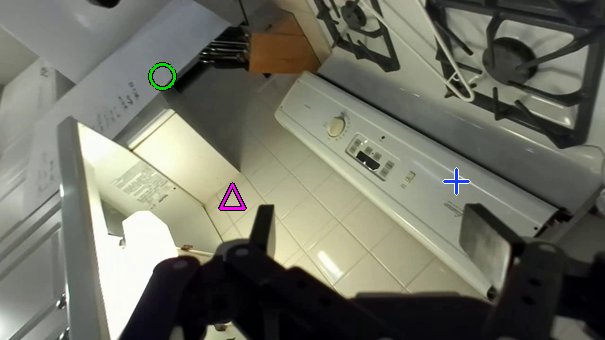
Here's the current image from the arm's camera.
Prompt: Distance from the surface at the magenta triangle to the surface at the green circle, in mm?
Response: 395

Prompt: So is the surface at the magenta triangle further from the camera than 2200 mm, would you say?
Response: no

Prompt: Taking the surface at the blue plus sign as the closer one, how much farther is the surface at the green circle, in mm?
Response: 356

